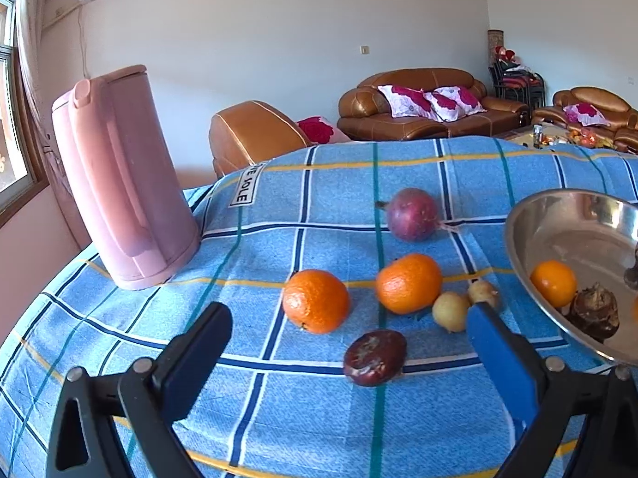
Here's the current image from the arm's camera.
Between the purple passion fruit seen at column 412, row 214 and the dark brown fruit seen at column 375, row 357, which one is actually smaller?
the dark brown fruit
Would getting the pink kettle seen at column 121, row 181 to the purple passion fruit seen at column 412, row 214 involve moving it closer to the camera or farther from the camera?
farther
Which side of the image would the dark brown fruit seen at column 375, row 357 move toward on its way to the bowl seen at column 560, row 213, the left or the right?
right
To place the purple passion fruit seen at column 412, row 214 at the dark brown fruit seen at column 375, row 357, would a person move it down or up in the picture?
down
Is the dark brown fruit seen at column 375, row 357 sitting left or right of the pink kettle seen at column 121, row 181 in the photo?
right
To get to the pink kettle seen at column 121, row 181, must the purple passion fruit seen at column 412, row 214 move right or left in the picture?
left
